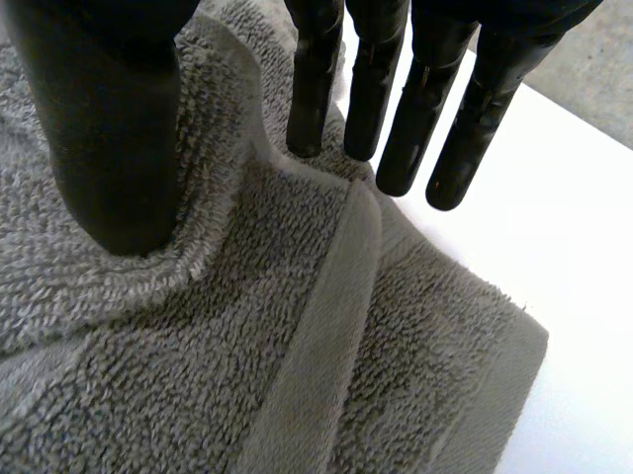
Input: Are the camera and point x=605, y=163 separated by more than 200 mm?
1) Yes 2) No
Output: 1)
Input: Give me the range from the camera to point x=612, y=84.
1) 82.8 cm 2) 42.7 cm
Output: 2)
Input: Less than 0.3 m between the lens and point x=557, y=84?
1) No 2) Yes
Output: 1)
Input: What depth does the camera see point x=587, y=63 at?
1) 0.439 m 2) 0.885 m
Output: 1)
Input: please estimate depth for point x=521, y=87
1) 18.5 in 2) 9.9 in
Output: 1)
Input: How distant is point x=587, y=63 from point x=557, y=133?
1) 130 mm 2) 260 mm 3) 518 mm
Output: 1)
